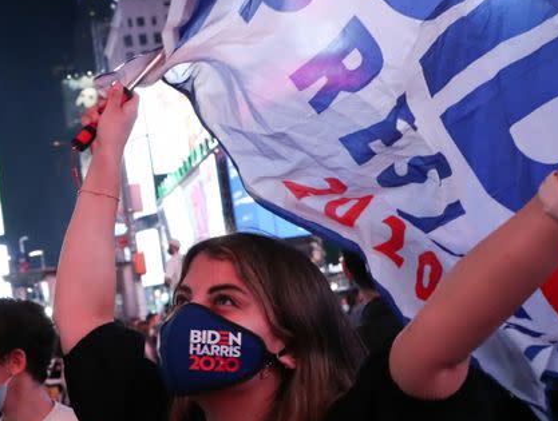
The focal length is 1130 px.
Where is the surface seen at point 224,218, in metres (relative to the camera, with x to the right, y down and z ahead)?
(-1.85, 0.27, 38.11)

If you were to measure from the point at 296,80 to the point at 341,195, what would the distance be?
1.33 ft

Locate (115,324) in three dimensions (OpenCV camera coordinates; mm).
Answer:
(-444, 309, 3058)

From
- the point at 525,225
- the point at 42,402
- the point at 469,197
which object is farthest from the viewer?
the point at 42,402

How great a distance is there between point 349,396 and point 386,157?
4.86 ft

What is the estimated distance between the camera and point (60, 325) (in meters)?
3.03

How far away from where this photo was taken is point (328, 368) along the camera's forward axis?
106 inches

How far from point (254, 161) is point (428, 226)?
0.64m

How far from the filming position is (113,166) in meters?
3.24

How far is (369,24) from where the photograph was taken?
3742mm

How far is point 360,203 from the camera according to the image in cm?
363

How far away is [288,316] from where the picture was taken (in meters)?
2.70

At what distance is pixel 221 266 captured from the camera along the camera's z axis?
108 inches

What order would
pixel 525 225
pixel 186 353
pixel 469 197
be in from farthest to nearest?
pixel 469 197 → pixel 186 353 → pixel 525 225

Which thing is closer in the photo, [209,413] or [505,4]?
[209,413]

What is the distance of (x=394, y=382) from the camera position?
2108 millimetres

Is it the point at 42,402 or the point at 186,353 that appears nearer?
the point at 186,353

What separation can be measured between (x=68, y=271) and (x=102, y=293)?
0.11 m

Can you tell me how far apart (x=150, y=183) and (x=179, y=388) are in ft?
206

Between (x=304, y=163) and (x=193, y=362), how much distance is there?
1.28m

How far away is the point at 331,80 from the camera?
12.1 feet

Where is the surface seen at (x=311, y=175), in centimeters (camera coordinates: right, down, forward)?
(11, -11, 371)

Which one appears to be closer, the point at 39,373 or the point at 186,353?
the point at 186,353
